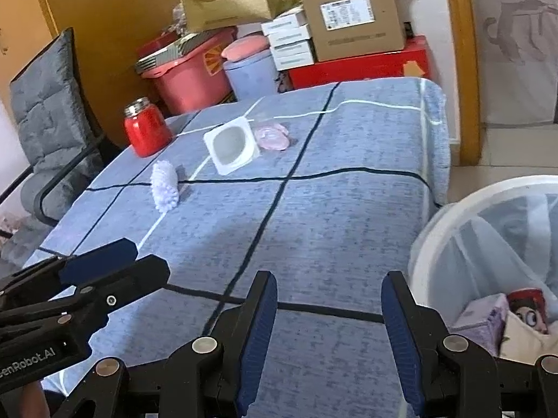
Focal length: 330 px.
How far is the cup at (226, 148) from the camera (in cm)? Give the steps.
Actual size ≈ 6.4 cm
Edge pixels: (210, 156), (254, 136)
Apparent size = √((254 − 210)² + (156 − 136)²) = 48 px
Depth = focal length × actual size / apparent size = 330 × 6.4 / 48 = 44.0 cm
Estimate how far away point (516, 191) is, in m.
0.27
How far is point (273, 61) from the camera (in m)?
0.92
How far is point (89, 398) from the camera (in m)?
0.05
